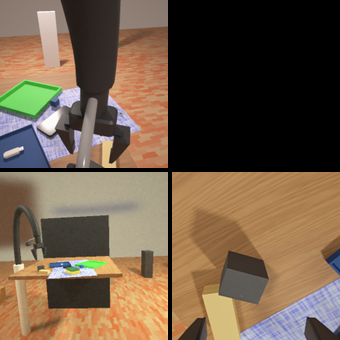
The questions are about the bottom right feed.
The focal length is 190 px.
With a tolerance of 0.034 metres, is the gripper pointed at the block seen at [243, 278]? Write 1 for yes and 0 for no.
1
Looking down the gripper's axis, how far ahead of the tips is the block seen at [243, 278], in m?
Approximately 0.053 metres.
